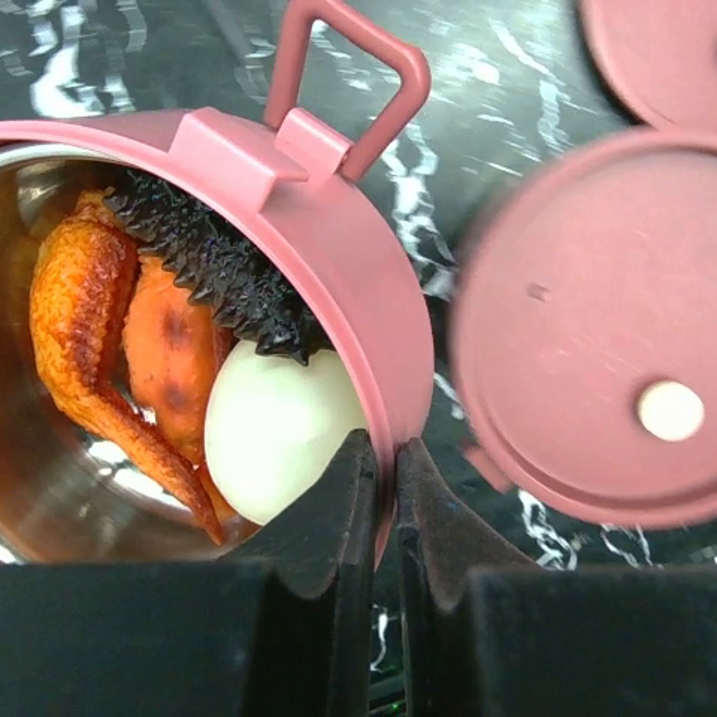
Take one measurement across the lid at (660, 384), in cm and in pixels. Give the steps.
Actual size ≈ 14.5 cm
Edge pixels: (660, 130), (660, 526)
Size in pixels = 526 - 130 = 396 px
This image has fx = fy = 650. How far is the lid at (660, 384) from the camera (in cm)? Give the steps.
Depth = focal length × actual size / size in pixels = 650 × 14.5 / 396 = 23.8 cm
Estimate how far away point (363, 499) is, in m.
0.101
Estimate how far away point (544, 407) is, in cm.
24.4
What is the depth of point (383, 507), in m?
0.127
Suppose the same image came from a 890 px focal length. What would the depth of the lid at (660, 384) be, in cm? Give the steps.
Depth = focal length × actual size / size in pixels = 890 × 14.5 / 396 = 32.6 cm
